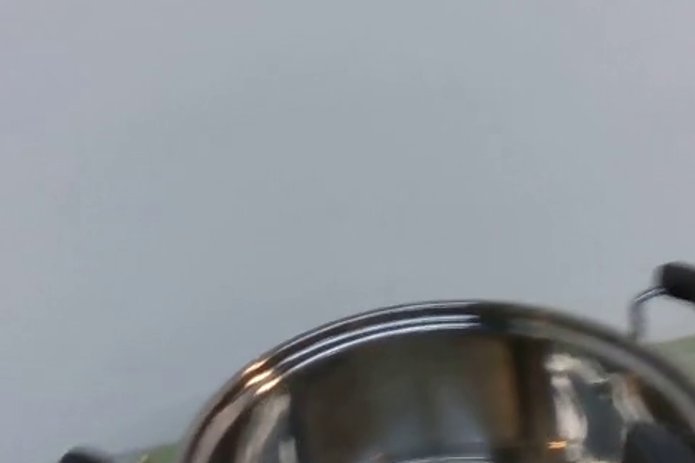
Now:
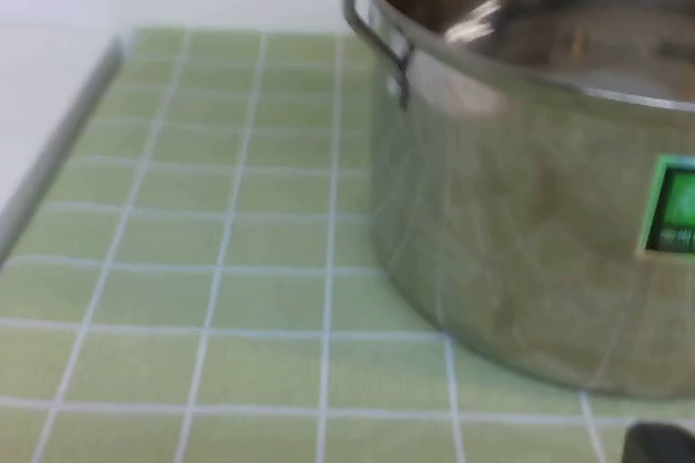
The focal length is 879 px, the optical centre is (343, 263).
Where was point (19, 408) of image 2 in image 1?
out of view
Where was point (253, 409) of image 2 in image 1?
out of view
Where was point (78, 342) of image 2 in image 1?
out of view
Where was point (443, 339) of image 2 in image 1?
out of view
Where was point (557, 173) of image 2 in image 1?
out of view
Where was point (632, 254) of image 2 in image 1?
out of view
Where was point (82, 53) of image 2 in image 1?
out of view
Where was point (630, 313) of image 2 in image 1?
out of view
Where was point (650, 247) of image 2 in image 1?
out of view
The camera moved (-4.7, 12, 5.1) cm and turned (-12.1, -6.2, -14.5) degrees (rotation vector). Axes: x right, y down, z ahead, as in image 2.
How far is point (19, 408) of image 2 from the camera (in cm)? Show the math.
Match in image 1: out of view, so can't triangulate
Estimated depth ≈ 31.8 cm
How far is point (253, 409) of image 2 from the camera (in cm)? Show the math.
Match in image 1: out of view, so can't triangulate
Estimated depth ≈ 31.9 cm
